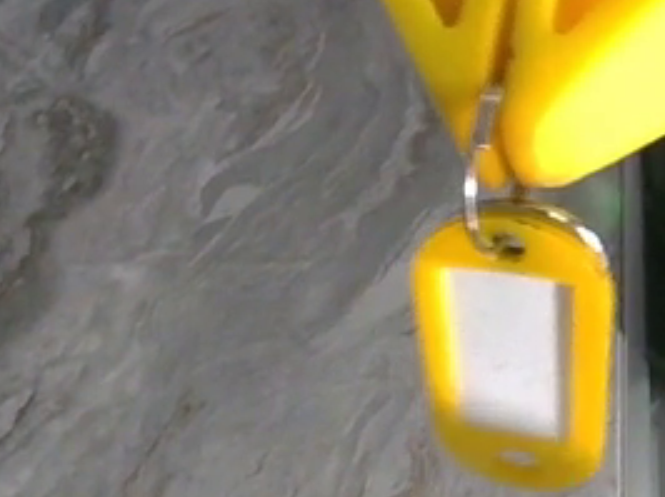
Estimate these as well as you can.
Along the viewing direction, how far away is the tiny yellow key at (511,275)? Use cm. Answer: approx. 10.2 cm
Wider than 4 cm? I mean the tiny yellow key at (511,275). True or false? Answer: false
